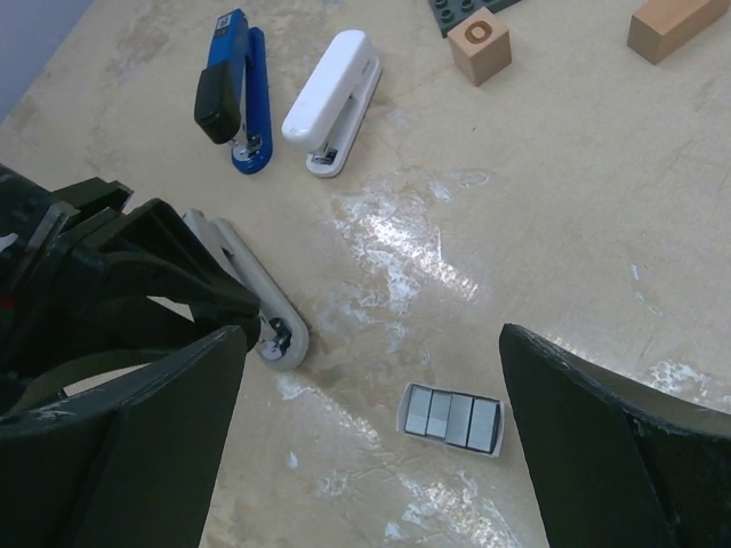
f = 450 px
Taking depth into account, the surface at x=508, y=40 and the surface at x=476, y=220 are 0.123 meters apart.
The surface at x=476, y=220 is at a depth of 0.291 meters.
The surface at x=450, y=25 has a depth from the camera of 0.332 meters.
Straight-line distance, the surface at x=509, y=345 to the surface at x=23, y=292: 0.160 meters.
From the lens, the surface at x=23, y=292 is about 0.148 meters away.
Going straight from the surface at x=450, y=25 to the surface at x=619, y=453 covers 0.337 meters.
